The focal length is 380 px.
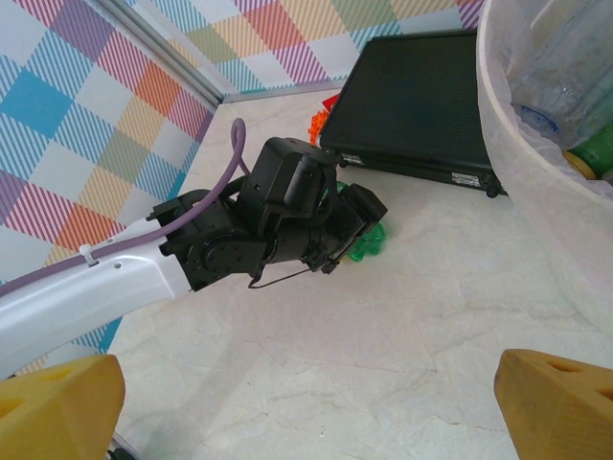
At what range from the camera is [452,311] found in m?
0.433

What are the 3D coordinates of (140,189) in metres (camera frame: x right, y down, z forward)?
(-0.360, -0.094, 0.835)

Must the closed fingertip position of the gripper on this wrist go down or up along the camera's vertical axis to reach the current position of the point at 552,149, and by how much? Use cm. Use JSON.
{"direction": "up", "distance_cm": 7.0}

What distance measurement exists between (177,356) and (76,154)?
434mm

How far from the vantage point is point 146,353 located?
0.693 m

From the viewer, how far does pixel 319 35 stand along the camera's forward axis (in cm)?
64.6

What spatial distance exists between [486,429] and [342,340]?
0.186 meters

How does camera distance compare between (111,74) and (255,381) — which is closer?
(255,381)

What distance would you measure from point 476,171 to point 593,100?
0.802ft

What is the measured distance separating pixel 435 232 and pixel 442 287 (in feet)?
0.243

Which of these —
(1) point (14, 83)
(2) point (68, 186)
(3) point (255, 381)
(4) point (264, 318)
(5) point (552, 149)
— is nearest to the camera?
(5) point (552, 149)

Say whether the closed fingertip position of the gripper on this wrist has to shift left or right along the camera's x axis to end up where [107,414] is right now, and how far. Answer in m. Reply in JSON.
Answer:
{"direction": "left", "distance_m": 0.047}

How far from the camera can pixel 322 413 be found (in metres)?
0.469

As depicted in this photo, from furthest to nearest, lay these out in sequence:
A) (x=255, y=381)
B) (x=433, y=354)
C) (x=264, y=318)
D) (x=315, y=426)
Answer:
(x=264, y=318)
(x=255, y=381)
(x=315, y=426)
(x=433, y=354)

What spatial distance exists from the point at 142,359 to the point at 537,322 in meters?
0.635

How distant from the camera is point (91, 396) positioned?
81 millimetres

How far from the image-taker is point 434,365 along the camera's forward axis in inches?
16.59

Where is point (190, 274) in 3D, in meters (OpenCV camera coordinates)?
(-0.094, 0.036, 0.315)

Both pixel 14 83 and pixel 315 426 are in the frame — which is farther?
pixel 14 83

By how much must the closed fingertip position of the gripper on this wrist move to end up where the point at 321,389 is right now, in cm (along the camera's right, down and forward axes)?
(2.3, 16.8, 38.9)

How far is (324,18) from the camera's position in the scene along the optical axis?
0.607 meters

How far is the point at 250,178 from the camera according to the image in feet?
1.143

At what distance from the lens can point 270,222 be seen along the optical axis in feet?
1.142

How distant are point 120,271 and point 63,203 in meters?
0.540

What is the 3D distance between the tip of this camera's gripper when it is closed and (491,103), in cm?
15.3

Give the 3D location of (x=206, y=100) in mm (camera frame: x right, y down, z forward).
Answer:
(-238, -326, 932)
